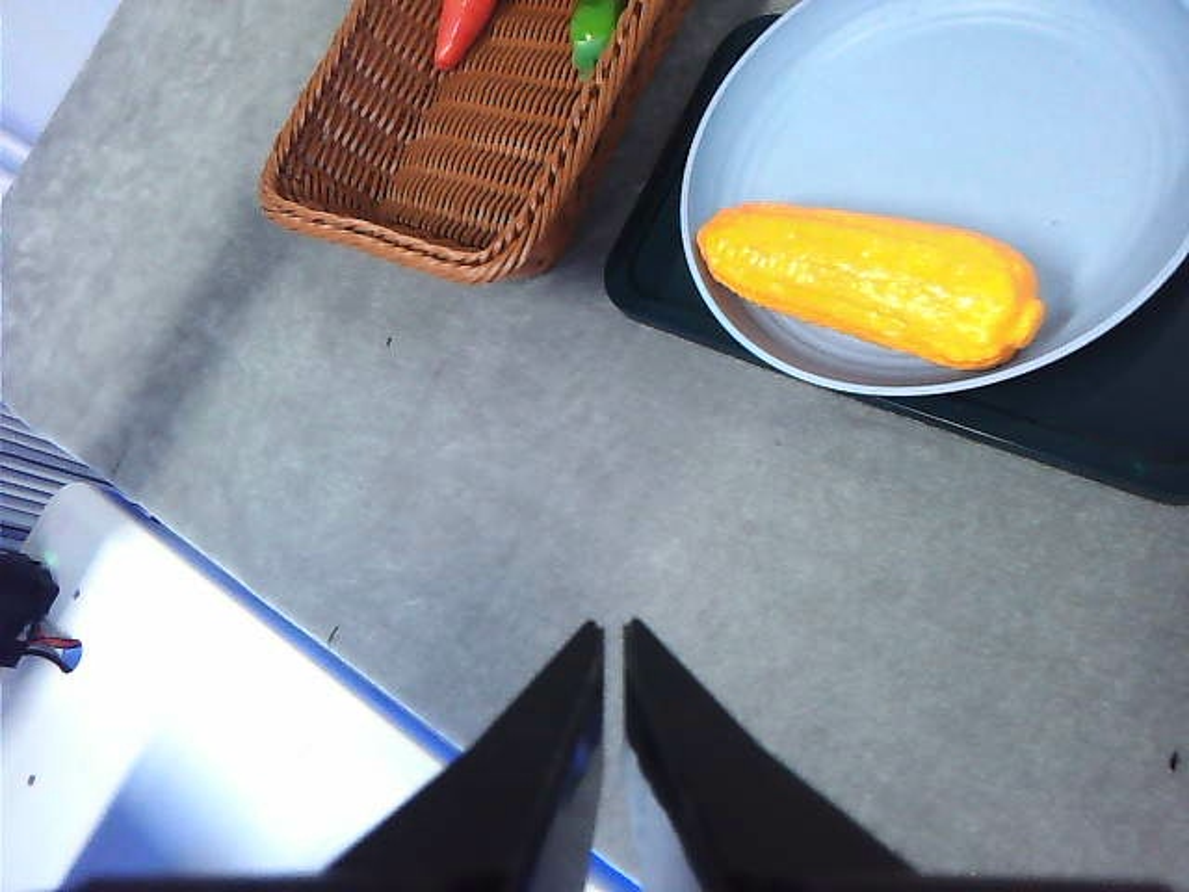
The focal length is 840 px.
Comparing the corn at (872, 283) with the plate at (966, 112), the nearer to the camera is the corn.
The corn at (872, 283) has a width of 44 mm.
As the crow flies, the plate at (966, 112) to the corn at (872, 283) is 107 mm.
Judging from the image, the corn at (872, 283) is about 132 mm long.
